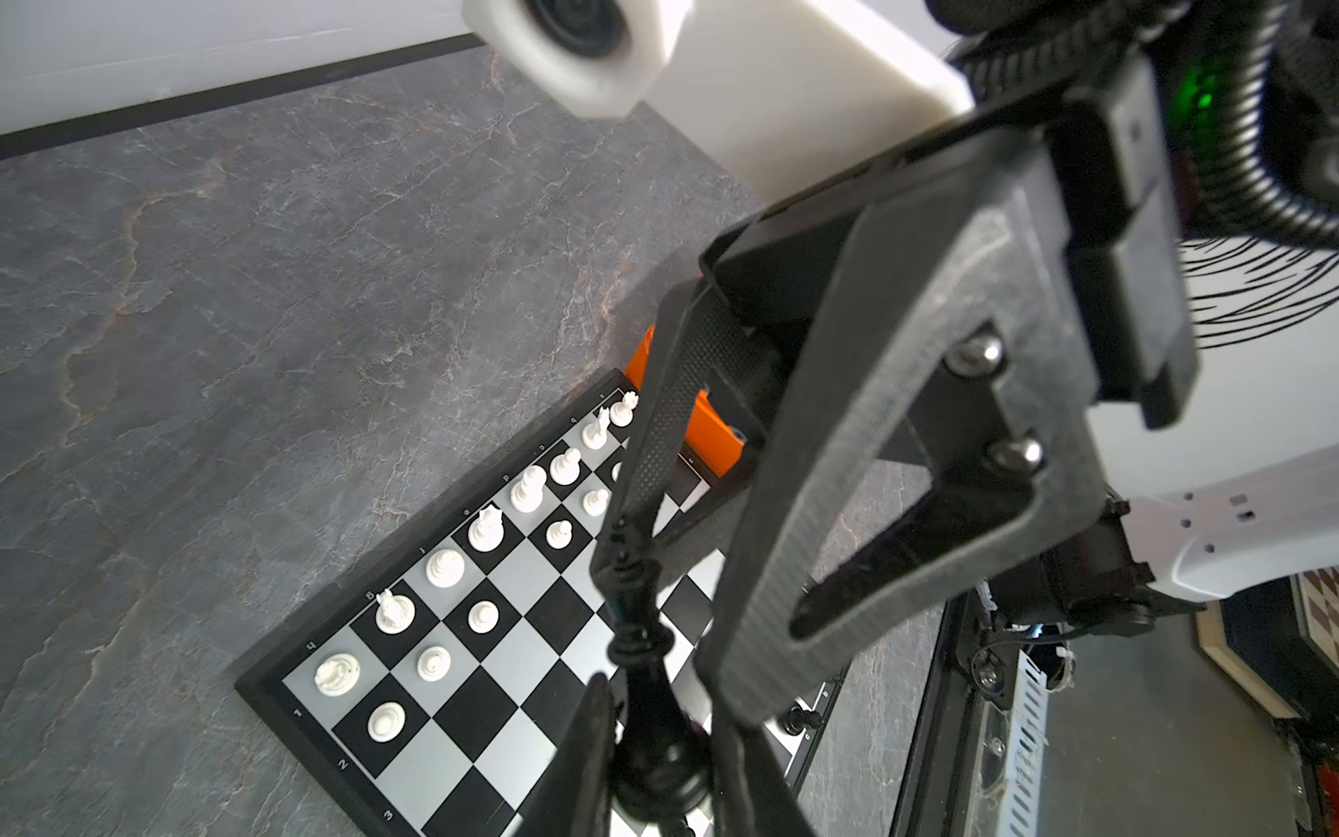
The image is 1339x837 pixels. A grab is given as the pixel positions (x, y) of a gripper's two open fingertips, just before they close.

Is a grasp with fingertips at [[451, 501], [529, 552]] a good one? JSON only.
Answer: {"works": true}

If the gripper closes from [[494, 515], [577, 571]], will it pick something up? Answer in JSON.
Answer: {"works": false, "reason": "finger_hits_object"}

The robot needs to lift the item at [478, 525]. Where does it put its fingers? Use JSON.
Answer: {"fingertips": [[460, 510], [515, 552]]}

